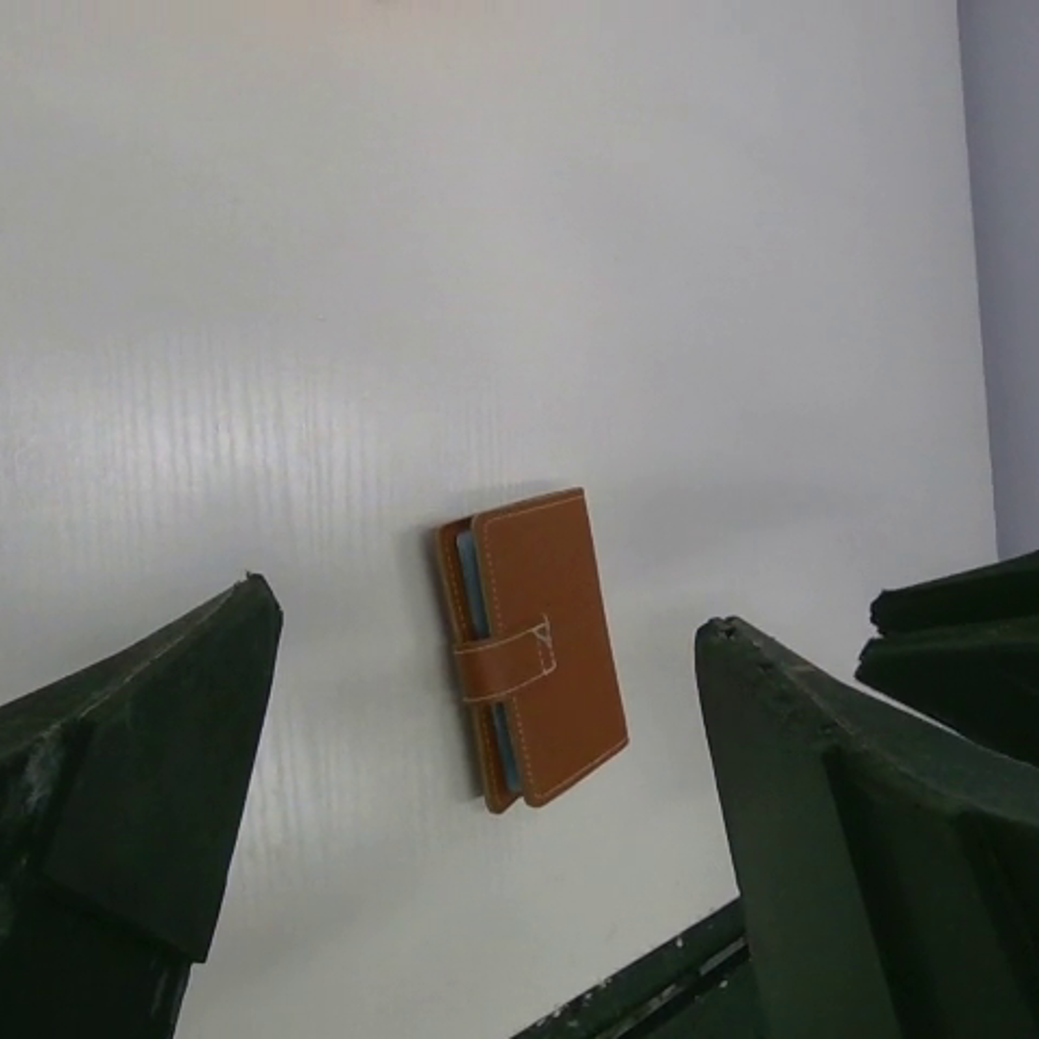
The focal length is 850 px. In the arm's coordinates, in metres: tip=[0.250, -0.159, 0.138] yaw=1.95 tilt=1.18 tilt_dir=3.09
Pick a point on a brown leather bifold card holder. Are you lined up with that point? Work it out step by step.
Brown leather bifold card holder: pixel (522, 589)
Where the gripper would land if it went straight down: (185, 636)
Offset right in the picture ~ 0.112 m
Offset up in the picture ~ 0.016 m
Picture right, in the arm's axes = (cos(yaw), sin(yaw)) = (cos(1.95), sin(1.95)) = (-0.370, 0.929)
Picture up, in the arm's axes = (-sin(yaw), cos(yaw)) = (-0.929, -0.370)
Move = offset right * picture right + offset up * picture up = 0.112 * (-0.370, 0.929) + 0.016 * (-0.929, -0.370) = (-0.056, 0.098) m
New position = tip + move = (0.250, -0.159) + (-0.056, 0.098) = (0.194, -0.061) m
Length of the move = sqrt((-0.056)**2 + 0.098**2) = 0.113 m
Lined up (within 0.02 m)? 0.113 >= 0.02, so no
